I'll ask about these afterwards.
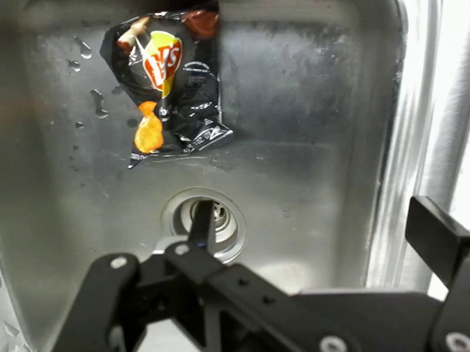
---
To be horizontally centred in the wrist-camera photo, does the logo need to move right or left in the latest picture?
Right
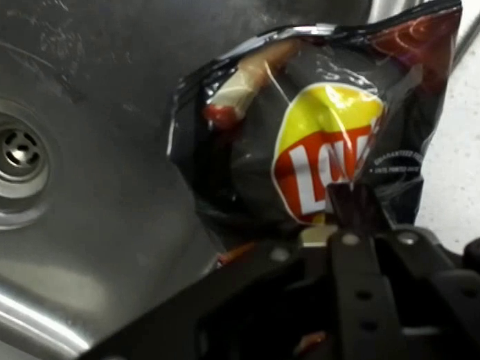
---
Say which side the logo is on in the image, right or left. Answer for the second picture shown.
Right
